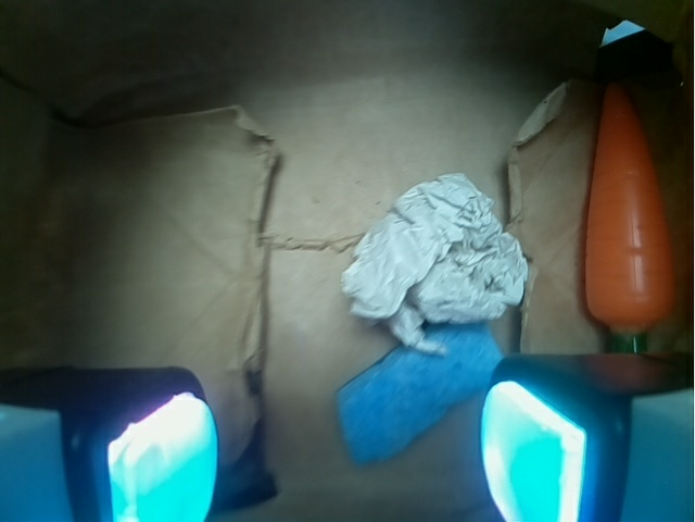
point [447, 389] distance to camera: 4.9 in.
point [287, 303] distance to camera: 5.9 in.
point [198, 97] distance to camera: 6.1 in.
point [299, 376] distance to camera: 5.7 in.
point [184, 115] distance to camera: 6.1 in.
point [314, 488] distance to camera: 5.4 in.
